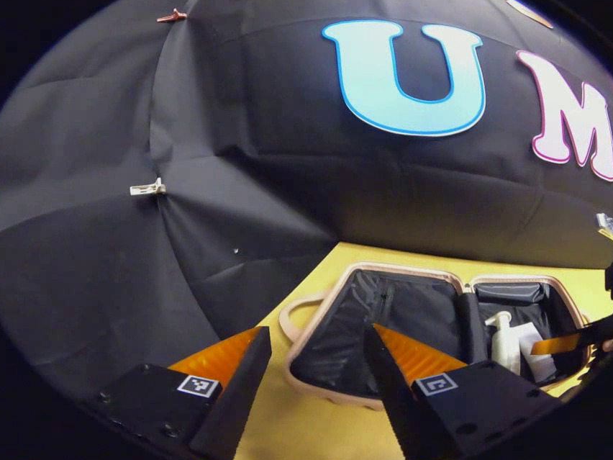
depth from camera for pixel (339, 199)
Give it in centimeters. 54.6 centimeters
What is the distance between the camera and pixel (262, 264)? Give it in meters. 0.679 meters
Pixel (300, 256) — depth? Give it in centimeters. 69.5 centimeters
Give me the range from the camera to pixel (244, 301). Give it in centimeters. 63.2 centimeters
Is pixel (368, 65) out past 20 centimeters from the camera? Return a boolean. true
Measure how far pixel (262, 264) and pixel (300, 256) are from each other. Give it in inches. 4.6 inches
